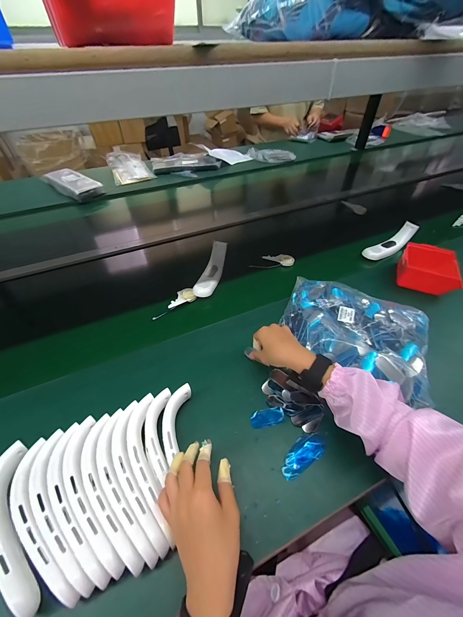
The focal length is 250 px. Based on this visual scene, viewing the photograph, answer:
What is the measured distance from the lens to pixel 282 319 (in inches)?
21.78

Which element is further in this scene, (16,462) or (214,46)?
(16,462)

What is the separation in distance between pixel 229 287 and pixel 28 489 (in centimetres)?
55.6

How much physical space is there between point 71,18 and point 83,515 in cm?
52.4

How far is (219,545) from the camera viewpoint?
0.268 m

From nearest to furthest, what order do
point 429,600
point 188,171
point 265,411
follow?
point 429,600 → point 265,411 → point 188,171

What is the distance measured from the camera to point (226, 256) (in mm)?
729

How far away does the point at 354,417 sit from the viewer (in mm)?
350

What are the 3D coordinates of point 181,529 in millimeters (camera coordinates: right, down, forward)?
(-56, 246, 282)

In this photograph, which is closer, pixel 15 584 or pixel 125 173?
pixel 15 584

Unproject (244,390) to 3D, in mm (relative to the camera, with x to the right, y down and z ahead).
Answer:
(25, 155, 478)

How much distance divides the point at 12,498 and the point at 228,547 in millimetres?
290

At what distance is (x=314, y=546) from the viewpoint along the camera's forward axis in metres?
0.439

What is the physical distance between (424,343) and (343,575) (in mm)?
417

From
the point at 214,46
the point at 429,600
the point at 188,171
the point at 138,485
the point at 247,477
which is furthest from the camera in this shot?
the point at 188,171

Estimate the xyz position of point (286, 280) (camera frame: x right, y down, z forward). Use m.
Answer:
(0.161, -0.083, 0.744)

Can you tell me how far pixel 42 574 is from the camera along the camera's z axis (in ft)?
0.925

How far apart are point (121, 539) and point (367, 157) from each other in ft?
8.283

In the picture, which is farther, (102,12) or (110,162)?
(110,162)

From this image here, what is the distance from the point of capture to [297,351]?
42.0cm

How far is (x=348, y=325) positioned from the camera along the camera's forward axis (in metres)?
0.518

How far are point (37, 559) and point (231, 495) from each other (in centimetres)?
23.2

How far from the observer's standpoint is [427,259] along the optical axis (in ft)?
2.153
